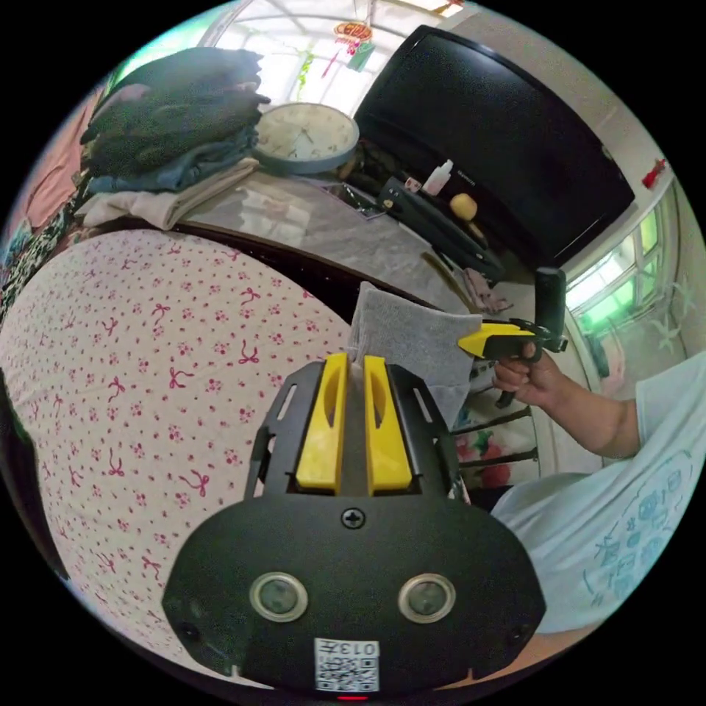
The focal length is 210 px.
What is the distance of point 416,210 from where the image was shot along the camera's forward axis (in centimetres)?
64.3

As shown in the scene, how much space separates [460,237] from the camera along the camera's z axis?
2.273ft

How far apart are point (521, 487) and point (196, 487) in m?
0.633

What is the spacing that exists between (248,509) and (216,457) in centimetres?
22.3

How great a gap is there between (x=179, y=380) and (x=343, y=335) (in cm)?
26.2

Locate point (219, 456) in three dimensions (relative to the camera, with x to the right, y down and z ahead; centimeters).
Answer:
(-16.9, 12.0, 20.3)

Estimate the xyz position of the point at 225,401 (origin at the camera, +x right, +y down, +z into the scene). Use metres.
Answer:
(-0.171, 0.057, 0.232)

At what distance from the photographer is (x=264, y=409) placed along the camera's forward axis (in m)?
0.251

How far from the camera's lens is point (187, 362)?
0.741ft

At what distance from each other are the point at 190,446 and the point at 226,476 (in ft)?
0.191

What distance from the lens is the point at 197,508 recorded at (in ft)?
0.528

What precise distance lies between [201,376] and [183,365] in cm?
3.4

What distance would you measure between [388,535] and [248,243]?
1.514 feet

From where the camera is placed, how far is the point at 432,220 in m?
0.665

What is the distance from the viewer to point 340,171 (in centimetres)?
62.9

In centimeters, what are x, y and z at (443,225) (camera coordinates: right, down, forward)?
(33.6, -51.6, 67.1)

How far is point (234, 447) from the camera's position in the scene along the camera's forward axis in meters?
0.215

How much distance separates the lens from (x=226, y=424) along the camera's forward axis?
8.74 inches
